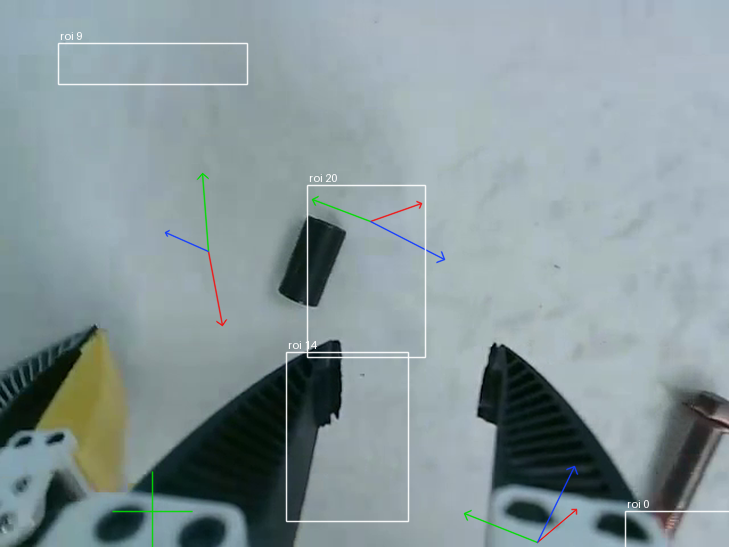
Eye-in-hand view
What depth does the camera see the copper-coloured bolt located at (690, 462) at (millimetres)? The estimated depth of the copper-coloured bolt located at (690, 462) from the camera is 202 mm.
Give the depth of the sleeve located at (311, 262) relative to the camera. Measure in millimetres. The sleeve located at (311, 262) has a depth from the camera of 217 mm.
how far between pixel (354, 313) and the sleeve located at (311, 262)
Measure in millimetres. The distance of pixel (354, 313) from the sleeve located at (311, 262) is about 32 mm.
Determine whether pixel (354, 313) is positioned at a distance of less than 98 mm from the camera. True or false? false
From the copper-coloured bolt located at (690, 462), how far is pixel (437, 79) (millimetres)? From the copper-coloured bolt located at (690, 462) to pixel (437, 79) it is 185 mm.
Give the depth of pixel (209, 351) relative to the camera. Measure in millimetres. The depth of pixel (209, 351) is 242 mm.
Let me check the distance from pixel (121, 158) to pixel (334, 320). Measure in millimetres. Pixel (334, 320) lies at a distance from pixel (121, 158) of about 126 mm.
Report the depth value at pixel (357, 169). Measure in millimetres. Looking through the camera, pixel (357, 169) is about 225 mm away.
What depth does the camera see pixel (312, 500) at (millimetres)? The distance from the camera to pixel (312, 500) is 239 mm.
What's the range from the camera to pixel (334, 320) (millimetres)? In camera coordinates, pixel (334, 320) has a depth of 232 mm.
